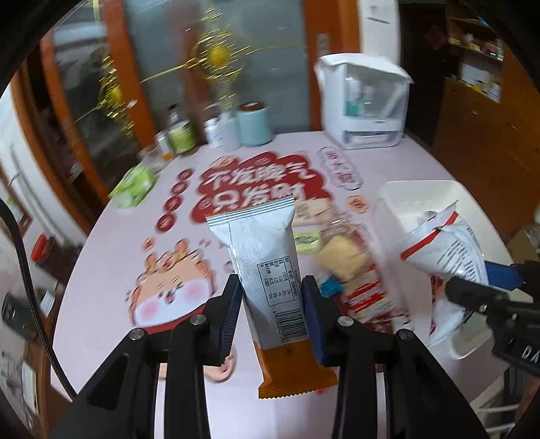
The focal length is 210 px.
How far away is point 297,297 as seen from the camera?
104 millimetres

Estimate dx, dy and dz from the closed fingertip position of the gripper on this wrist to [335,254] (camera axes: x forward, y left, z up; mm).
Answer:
(177, -104, -4)

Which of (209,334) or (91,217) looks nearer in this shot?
(209,334)

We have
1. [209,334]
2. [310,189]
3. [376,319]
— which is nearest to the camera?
[209,334]

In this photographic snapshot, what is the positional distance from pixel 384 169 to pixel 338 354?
57.6cm

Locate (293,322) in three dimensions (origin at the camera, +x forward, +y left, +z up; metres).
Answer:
(0.104, -0.014, -0.050)

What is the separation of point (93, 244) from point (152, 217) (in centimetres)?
21.1

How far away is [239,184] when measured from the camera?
0.508 metres

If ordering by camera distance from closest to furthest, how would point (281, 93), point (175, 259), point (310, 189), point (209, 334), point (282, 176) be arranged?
point (209, 334) → point (175, 259) → point (310, 189) → point (282, 176) → point (281, 93)

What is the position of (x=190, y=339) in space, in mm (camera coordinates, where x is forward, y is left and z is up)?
(65, 29, -41)

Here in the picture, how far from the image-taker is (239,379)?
0.225 metres

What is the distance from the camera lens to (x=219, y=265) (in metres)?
0.356

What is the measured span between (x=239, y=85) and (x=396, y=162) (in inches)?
22.59

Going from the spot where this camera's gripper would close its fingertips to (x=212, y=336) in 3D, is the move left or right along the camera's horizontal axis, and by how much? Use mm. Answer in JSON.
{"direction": "left", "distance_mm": 21}

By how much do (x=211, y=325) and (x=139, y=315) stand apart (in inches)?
12.71

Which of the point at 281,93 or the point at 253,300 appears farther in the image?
the point at 281,93

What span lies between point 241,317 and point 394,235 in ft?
0.894

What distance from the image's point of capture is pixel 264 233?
9.9 cm

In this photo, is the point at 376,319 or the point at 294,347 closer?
the point at 294,347

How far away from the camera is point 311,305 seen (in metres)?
0.088

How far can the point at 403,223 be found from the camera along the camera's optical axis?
1.198ft

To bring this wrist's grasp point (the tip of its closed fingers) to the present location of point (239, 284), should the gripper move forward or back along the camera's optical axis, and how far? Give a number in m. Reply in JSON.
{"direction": "back", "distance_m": 0.027}

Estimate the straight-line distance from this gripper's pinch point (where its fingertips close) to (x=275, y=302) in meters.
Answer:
0.028

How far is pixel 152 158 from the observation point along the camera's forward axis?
0.621m

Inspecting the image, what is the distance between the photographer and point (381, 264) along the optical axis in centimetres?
31.9

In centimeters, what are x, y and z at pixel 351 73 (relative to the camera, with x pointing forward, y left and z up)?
(41.7, -23.0, 42.9)

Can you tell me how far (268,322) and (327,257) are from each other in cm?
22.5
